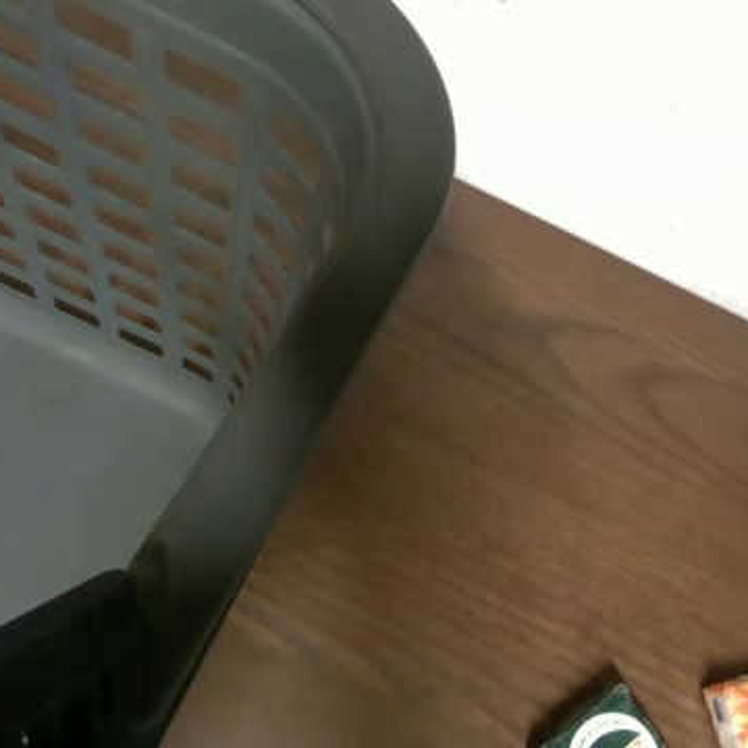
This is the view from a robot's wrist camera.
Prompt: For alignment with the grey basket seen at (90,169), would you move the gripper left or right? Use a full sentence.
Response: The lateral correction needed for the grey basket seen at (90,169) is to the left.

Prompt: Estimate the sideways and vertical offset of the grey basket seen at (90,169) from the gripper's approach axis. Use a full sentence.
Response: The in-plane displacement from the gripper axis to the grey basket seen at (90,169) amounts to 13.7 centimeters to the left and 3.1 centimeters up.

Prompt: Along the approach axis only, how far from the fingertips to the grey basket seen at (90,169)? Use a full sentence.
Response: Along the gripper's pointing direction, the grey basket seen at (90,169) lies ahead of the fingertips by 18.8 centimeters.

